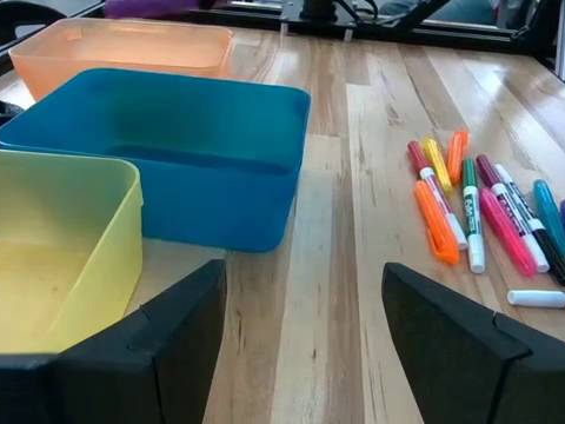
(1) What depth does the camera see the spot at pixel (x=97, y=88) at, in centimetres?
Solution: around 31.4 centimetres
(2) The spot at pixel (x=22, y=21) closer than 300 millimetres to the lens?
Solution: no
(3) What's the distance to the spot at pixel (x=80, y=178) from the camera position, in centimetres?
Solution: around 22.1 centimetres
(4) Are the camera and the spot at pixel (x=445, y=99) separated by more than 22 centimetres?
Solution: yes
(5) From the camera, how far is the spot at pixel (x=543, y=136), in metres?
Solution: around 0.431 metres
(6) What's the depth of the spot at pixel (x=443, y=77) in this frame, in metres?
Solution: around 0.550 metres
